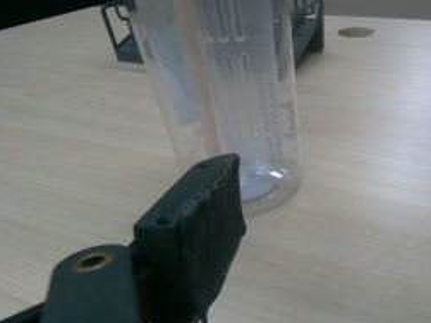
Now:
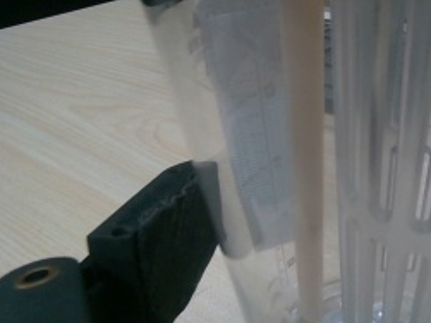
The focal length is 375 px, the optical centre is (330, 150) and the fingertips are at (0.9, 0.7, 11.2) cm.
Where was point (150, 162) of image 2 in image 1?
[100, 117]
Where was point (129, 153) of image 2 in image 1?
[82, 114]
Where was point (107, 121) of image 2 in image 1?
[58, 98]
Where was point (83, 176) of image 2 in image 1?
[49, 129]
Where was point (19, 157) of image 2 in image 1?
out of view
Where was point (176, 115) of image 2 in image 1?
[117, 90]
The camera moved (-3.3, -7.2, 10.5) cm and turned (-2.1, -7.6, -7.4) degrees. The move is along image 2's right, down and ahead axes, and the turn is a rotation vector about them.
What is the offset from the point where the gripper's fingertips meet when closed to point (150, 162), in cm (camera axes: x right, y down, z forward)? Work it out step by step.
Same point in image 1: (100, 117)
Lens distortion: small
Without the rotation = (100, 117) rotated by (2.1, 7.6, 7.4) degrees = (169, 81)
Shift in y = 81 - 162 = -81 px
Pixels from centre = 81 - 150 = -69 px
Depth = (focal length × move down - pixels from centre × move ahead) / shift = (375 × (-7.2) - (-69) × 10.5) / (-81) = (-2700 - (-724.5)) / (-81) = -1975.5 / (-81) = 24.4 cm
Right of the camera = (x - centre x) × depth / focal length = (150 - 330) × 24.4 / 375 = -11.7 cm
Down from the camera = (y - centre y) × depth / focal length = (162 - 150) × 24.4 / 375 = 0.8 cm
Offset = (right, down, depth) - fingertips = (-11.7, 0.8, 24.4) - (0.9, 0.7, 11.2) = (-12.6, 0.1, 13.2) cm
If I closed now, would that point be between the fingertips? no
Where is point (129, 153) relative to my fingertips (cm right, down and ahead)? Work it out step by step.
Same point in image 1: (82, 114)
Lens distortion: small
Without the rotation = (82, 114) rotated by (2.1, 7.6, 7.4) degrees = (154, 77)
Shift in y = 77 - 153 = -76 px
Pixels from centre = 77 - 150 = -73 px
Depth = (focal length × move down - pixels from centre × move ahead) / shift = (375 × (-7.2) - (-73) × 10.5) / (-76) = (-2700 - (-766.5)) / (-76) = -1933.5 / (-76) = 25.4 cm
Right of the camera = (x - centre x) × depth / focal length = (129 - 330) × 25.4 / 375 = -13.6 cm
Down from the camera = (y - centre y) × depth / focal length = (153 - 150) × 25.4 / 375 = 0.2 cm
Offset = (right, down, depth) - fingertips = (-13.6, 0.2, 25.4) - (0.9, 0.7, 11.2) = (-14.5, -0.5, 14.2) cm
If I closed now, would that point be between the fingertips? no
